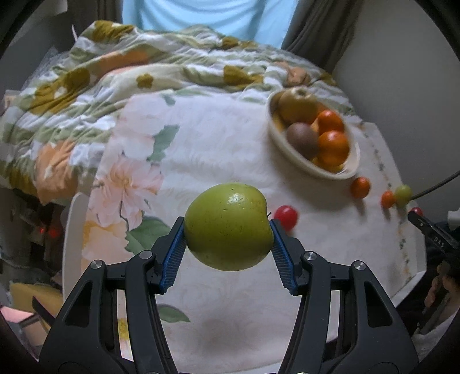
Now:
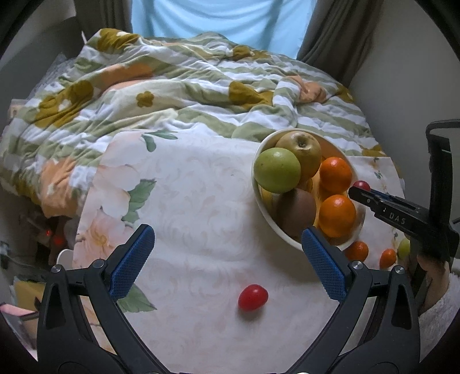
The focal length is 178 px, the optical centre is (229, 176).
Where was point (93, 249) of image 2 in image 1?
[112, 193]
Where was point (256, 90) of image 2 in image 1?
[247, 73]
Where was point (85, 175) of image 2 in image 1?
[86, 152]
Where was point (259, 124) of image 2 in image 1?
[254, 98]
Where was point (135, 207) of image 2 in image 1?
[161, 148]
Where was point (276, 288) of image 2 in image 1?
[301, 213]
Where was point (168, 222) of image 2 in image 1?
[196, 157]
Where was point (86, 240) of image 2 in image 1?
[105, 185]
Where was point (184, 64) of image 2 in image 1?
[178, 52]
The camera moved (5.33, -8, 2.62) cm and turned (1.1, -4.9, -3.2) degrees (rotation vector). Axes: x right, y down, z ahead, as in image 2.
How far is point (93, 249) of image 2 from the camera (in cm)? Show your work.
Match in image 1: (112, 193)
Lens distortion: too large to triangulate
Depth by eye ≈ 16.8 cm
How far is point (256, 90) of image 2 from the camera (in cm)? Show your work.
Match in image 1: (247, 73)
Lens distortion: too large to triangulate
Depth by eye ≈ 67.4 cm
